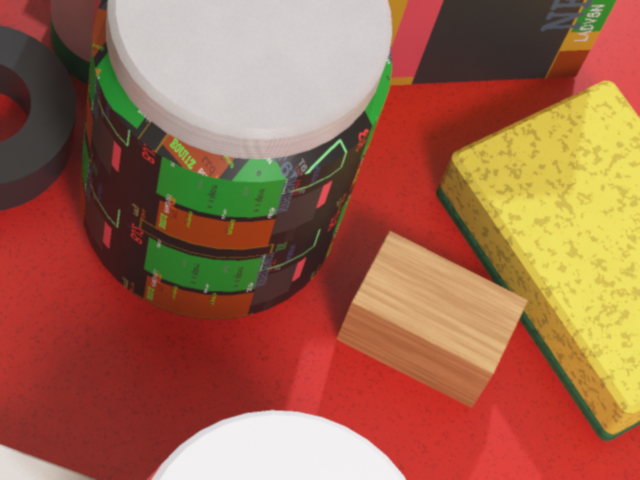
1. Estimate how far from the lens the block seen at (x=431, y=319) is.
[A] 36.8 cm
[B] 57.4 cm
B
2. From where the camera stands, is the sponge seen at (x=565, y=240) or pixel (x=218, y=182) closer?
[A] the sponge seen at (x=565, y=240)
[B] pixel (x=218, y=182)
B
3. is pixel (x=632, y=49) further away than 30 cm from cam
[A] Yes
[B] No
A
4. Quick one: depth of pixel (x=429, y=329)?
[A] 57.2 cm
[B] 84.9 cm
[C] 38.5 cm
A
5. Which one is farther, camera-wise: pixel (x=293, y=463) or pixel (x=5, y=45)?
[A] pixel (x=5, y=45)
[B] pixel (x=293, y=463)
A
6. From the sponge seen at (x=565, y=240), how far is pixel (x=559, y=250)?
0.4 cm.
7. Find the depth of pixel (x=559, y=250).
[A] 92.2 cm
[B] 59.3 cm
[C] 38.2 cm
B
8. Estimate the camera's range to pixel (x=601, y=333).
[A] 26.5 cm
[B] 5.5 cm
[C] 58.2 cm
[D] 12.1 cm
C
